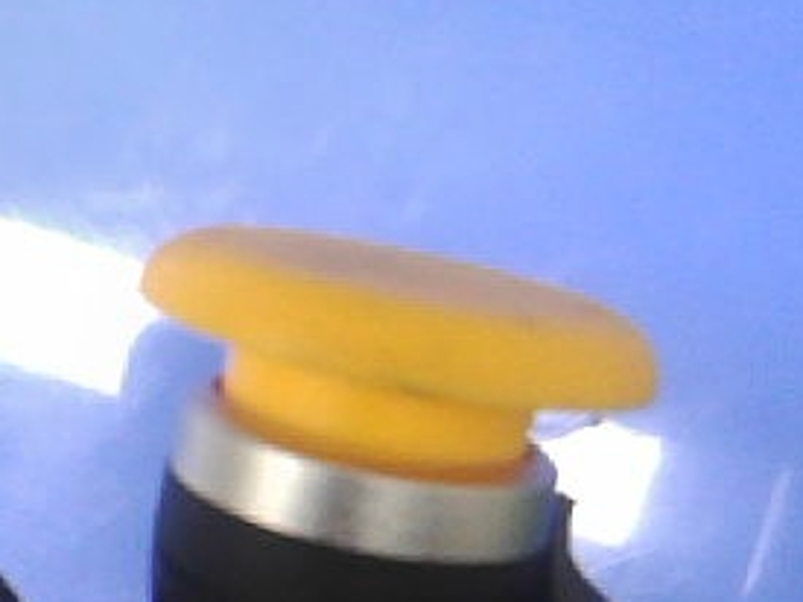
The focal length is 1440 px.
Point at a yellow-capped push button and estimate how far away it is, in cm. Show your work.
Pixel: (383, 357)
Opposite edges: (174, 317), (624, 407)
Size in pixels = sqrt((624 - 174)**2 + (407 - 317)**2) = 459 px
Physical size ~ 3.6 cm
Distance from the camera = focal length * physical size / size in pixels = 1440 * 3.6 / 459 = 11.3 cm
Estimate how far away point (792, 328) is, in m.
0.18
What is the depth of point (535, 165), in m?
0.18
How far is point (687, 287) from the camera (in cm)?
17.6
